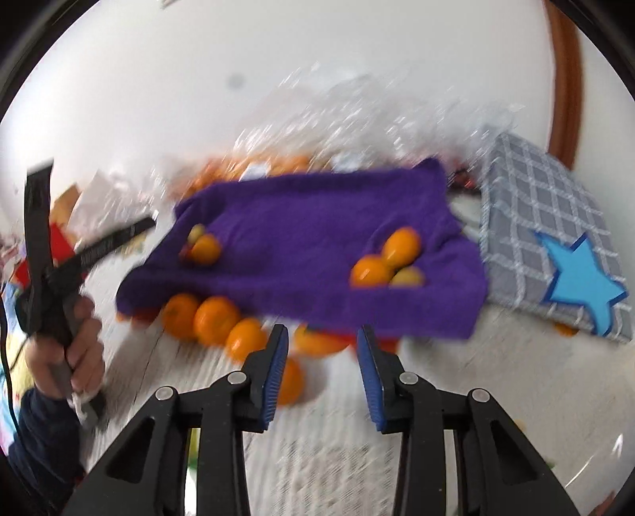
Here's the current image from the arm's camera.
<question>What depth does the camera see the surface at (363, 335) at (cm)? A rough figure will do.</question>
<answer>11</answer>
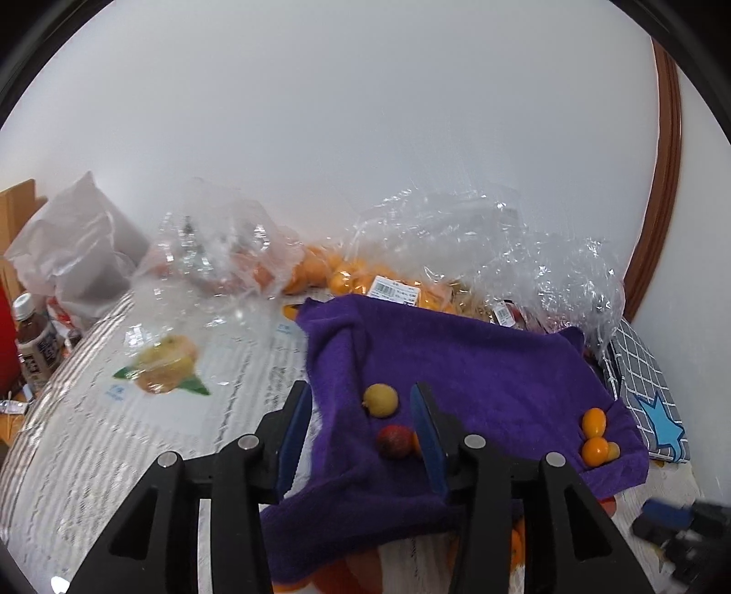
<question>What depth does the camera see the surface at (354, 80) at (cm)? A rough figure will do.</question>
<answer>29</answer>
